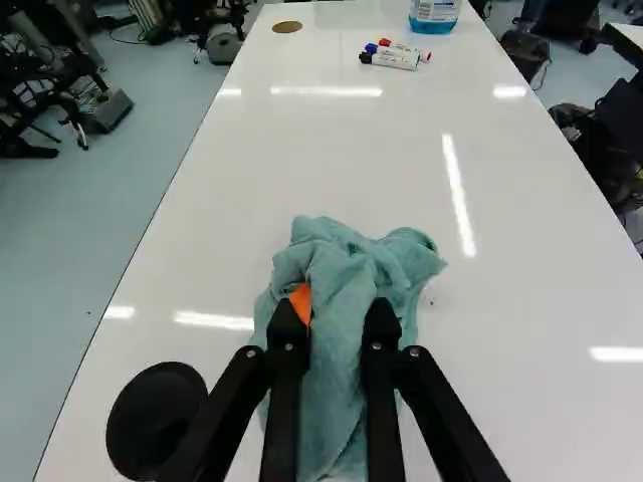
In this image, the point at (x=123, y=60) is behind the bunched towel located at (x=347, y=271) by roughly 213.4 cm.
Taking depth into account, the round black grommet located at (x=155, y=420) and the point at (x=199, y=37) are 289.9 cm apart.
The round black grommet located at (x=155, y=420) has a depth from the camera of 20.1 cm.
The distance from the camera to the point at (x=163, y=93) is 194.9 cm.
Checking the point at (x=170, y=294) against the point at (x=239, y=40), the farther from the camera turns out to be the point at (x=239, y=40).
